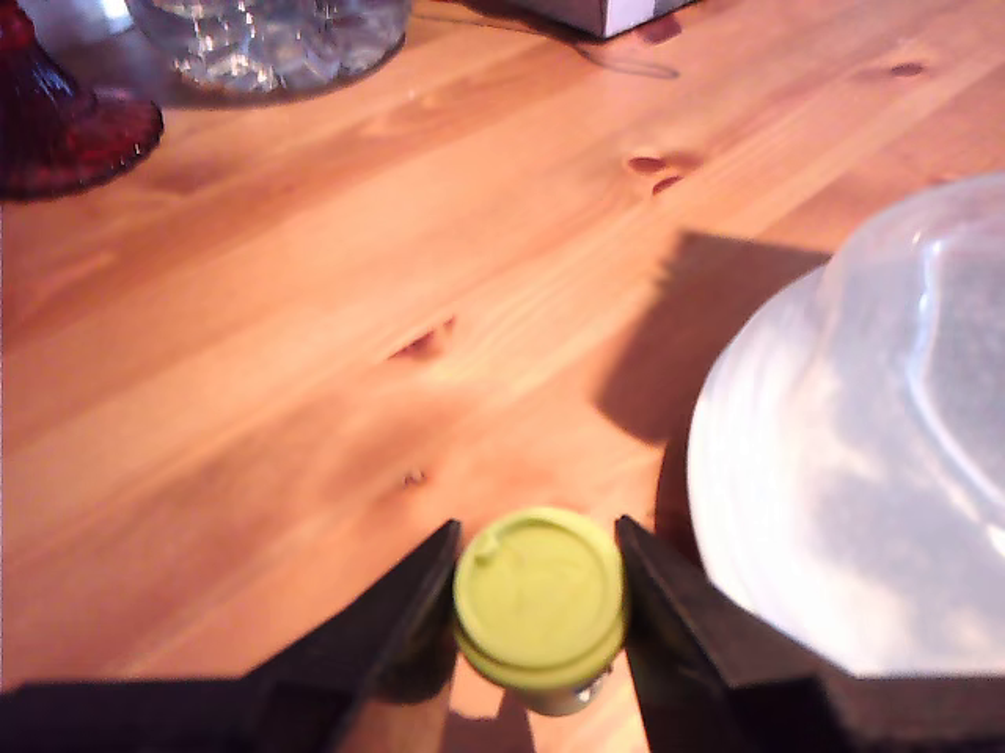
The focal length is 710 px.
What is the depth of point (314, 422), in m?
0.24
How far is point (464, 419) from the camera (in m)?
0.23
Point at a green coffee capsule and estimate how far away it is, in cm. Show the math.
Location: (542, 600)
Opposite edges: (454, 611), (625, 611)
Size in the image = 625 - 454 = 171 px
Real size ≈ 2.6 cm
Depth = focal length × real size / size in the image = 710 × 2.6 / 171 = 10.8 cm
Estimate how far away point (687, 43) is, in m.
0.40
